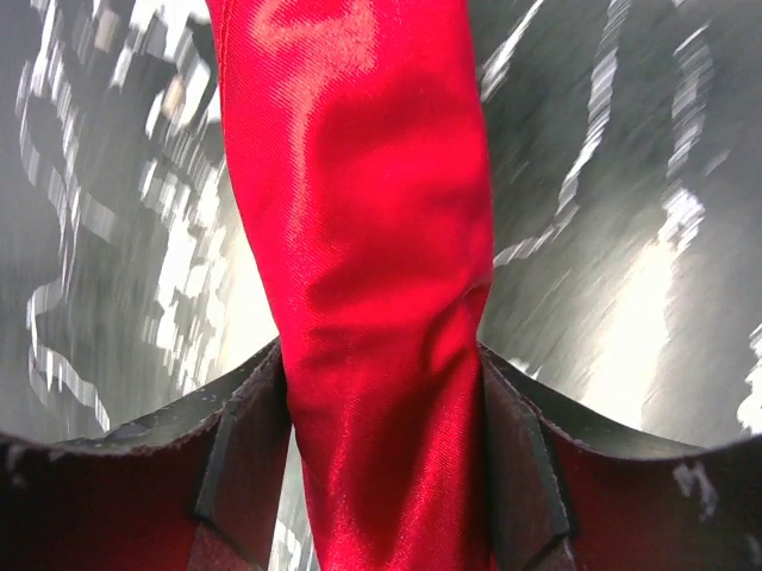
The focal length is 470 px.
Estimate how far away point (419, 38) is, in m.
0.098
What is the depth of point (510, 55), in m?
0.126
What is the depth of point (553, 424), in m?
0.082
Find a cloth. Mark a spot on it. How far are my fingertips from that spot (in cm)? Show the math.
Where the fingertips would meet: pixel (380, 351), depth: about 14.9 cm
Cloth: pixel (353, 121), depth: about 9.8 cm
Ahead = object depth - fingertip depth = 9.8 - 14.9 = -5.1 cm
Right of the fingertips: about -0.5 cm
Down from the fingertips: about -5.5 cm
Straight-line distance = sqrt(ahead^2 + right^2 + down^2) = sqrt((-5.1)^2 + (-0.5)^2 + (-5.5)^2) = 7.5 cm
